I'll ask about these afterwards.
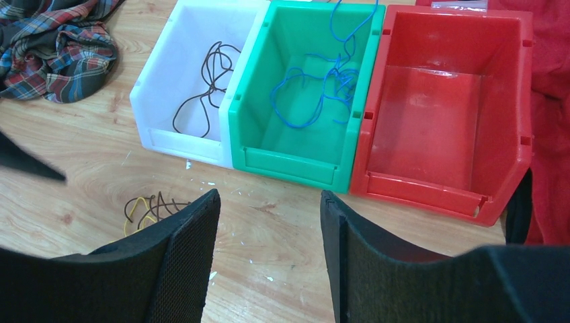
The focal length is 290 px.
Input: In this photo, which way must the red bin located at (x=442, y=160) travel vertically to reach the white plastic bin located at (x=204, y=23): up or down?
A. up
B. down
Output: A
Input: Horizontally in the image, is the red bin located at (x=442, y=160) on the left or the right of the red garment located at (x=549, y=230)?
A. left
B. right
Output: A
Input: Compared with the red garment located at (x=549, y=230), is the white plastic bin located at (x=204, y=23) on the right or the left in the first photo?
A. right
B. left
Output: B
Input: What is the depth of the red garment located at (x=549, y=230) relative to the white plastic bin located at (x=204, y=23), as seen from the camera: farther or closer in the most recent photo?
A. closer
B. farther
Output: A
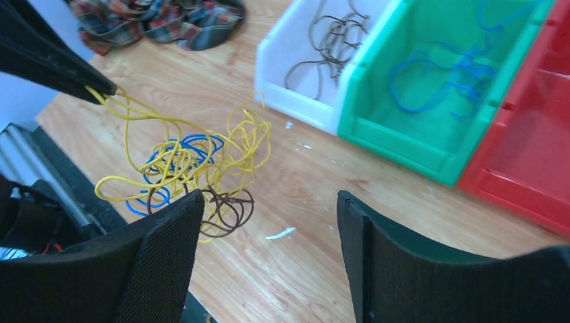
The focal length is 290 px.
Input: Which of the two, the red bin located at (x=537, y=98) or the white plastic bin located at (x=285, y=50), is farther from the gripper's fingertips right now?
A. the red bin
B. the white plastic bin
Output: A
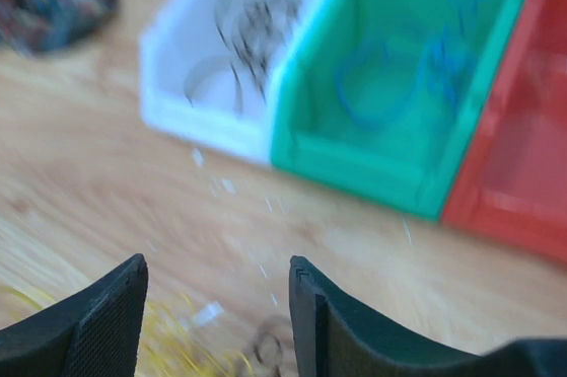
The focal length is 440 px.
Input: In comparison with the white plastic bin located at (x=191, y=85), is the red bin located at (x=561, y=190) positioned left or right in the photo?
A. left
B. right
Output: B
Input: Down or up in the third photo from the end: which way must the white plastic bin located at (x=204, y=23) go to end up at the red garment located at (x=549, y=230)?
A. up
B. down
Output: B
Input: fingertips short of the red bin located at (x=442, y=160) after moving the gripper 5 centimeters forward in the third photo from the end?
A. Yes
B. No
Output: A
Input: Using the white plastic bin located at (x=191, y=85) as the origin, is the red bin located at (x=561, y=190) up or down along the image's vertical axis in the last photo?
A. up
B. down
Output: B
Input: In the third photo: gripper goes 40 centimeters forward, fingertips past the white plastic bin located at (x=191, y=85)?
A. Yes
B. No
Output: A
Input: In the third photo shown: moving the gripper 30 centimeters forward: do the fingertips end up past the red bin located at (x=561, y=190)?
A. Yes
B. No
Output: A
